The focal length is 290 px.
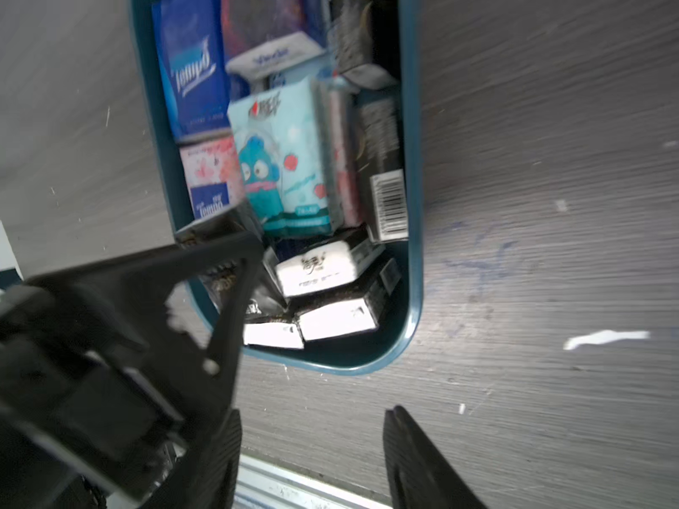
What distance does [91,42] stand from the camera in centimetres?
28.2

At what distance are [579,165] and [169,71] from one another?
0.232 metres

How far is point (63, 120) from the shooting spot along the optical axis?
338 millimetres

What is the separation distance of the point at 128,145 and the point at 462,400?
390mm

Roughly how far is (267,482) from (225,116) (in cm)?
36.9

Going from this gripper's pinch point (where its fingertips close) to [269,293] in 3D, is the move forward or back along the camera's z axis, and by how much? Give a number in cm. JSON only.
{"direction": "forward", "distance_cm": 7.2}

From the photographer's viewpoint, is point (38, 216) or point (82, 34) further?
point (38, 216)

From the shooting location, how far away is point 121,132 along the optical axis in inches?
11.63

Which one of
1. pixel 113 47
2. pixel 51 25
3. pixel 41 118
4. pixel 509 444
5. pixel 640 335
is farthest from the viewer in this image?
pixel 41 118

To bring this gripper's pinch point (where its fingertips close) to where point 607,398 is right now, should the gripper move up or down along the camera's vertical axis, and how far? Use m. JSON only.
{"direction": "down", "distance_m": 0.024}

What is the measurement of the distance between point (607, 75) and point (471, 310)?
127mm

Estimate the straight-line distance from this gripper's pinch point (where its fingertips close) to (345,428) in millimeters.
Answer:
195

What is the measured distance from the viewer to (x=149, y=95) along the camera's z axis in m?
0.172

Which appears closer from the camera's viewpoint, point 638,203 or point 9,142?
point 638,203

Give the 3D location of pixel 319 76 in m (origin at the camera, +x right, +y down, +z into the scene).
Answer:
(-0.012, -0.093, 0.160)

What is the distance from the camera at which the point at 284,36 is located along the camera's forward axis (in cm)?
13.4

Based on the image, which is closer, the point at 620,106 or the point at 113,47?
the point at 620,106

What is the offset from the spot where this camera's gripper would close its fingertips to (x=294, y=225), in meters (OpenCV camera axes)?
(-0.019, -0.066, 0.065)

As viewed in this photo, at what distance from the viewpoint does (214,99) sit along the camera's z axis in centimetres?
15.9

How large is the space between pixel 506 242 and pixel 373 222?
8.3 cm

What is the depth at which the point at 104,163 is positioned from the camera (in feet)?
1.061

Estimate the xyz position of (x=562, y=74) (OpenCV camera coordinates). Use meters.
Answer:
(0.107, -0.081, 0.147)

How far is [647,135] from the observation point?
0.462ft

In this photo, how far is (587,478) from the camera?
0.615 ft

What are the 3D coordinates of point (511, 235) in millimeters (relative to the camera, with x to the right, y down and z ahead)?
(97, -10, 172)

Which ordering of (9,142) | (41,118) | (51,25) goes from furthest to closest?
(9,142) → (41,118) → (51,25)

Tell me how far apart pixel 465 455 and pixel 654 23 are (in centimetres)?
24.9
